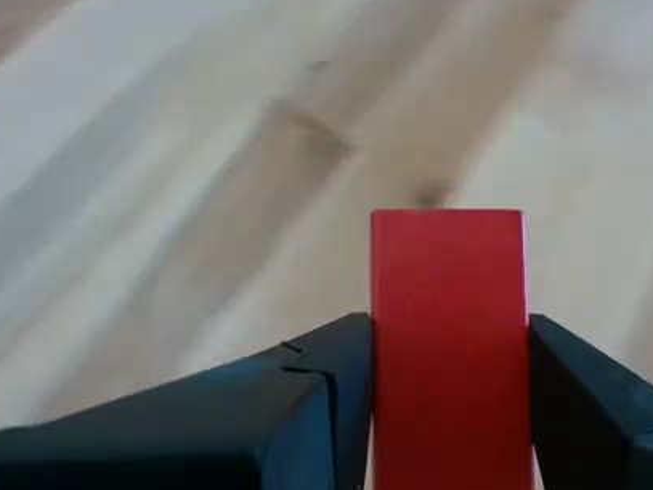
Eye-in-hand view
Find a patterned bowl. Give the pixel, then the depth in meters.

No patterned bowl in this image.

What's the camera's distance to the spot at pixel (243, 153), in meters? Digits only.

0.209

